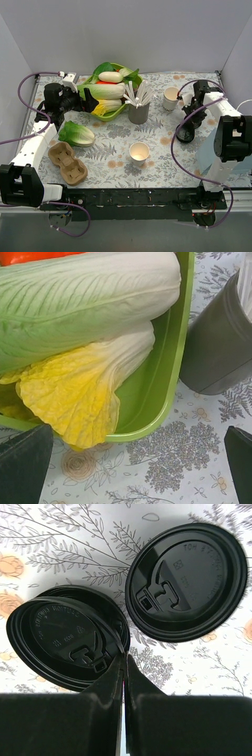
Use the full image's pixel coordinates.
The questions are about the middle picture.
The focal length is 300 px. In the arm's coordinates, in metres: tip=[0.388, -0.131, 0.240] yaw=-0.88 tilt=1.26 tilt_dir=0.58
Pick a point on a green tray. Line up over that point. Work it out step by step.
Green tray: pixel (156, 394)
Going straight down, the gripper lands at: (83, 476)
Error right in the image ≈ 0.069 m
Error up in the image ≈ 0.087 m
Image right, in the arm's axes = (cos(yaw), sin(yaw)) = (cos(-0.88), sin(-0.88)) = (0.637, -0.771)
Image up, in the arm's axes = (-sin(yaw), cos(yaw)) = (0.771, 0.637)
Move = error right × image right + error up × image up = 0.069 × (0.637, -0.771) + 0.087 × (0.771, 0.637) = (0.111, 0.002) m
Target = tip + move = (0.388, -0.131) + (0.111, 0.002) = (0.499, -0.129) m
Length of the move = √(0.111² + 0.002²) = 0.111 m
Lined up already (within 0.02 m)? 0.111 ≥ 0.02, so no
